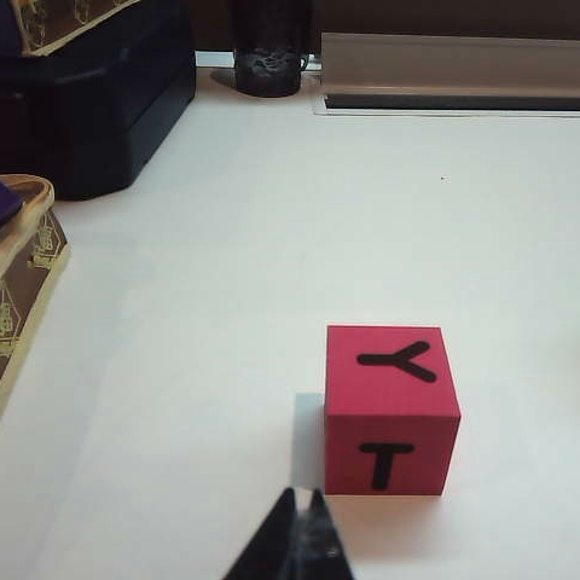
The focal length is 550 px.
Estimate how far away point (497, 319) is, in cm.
32.7
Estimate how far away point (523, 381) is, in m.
0.288
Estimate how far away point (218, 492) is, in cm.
22.8
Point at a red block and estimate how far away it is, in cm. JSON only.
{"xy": [390, 399], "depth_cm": 20.5}
